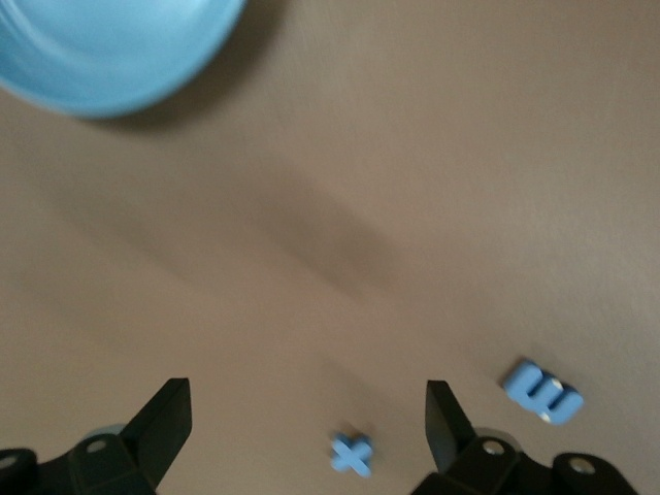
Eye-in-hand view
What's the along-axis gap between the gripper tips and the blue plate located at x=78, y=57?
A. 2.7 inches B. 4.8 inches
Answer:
A. 2.7 inches
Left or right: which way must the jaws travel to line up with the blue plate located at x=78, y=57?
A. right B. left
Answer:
B. left
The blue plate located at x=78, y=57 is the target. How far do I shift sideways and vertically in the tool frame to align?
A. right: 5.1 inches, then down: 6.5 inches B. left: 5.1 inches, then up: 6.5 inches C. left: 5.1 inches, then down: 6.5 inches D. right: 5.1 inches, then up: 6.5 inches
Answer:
B. left: 5.1 inches, then up: 6.5 inches
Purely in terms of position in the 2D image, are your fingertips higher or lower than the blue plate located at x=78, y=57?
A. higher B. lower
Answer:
B. lower
